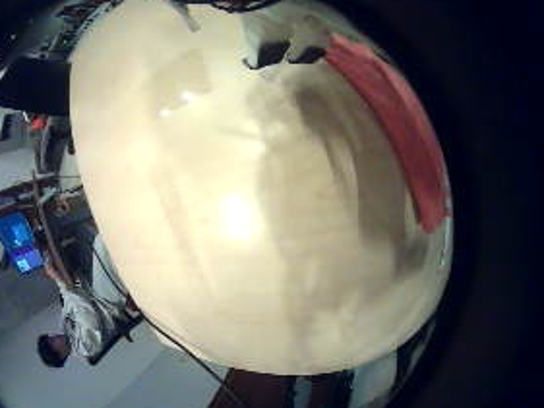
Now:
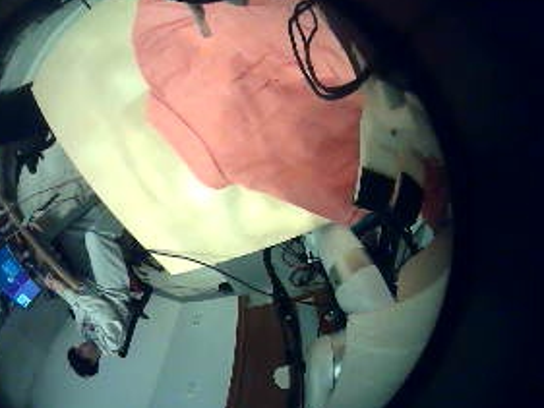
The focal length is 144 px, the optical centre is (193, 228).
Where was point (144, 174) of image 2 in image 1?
[148, 219]
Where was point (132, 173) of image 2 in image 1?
[132, 208]
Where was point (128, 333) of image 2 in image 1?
[106, 346]
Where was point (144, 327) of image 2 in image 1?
[127, 341]
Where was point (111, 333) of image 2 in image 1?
[87, 340]
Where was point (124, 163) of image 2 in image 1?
[124, 187]
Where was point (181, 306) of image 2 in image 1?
hidden
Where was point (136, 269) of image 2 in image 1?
hidden
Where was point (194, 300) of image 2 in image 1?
hidden
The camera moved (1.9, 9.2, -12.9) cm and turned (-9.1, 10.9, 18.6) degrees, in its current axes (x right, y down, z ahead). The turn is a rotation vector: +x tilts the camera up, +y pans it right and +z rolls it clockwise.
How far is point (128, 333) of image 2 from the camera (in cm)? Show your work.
Same point in image 1: (106, 346)
Lens distortion: too large to triangulate
Estimated depth ≈ 89.8 cm
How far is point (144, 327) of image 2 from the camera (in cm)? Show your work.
Same point in image 1: (127, 341)
Lens distortion: too large to triangulate
Estimated depth ≈ 158.8 cm
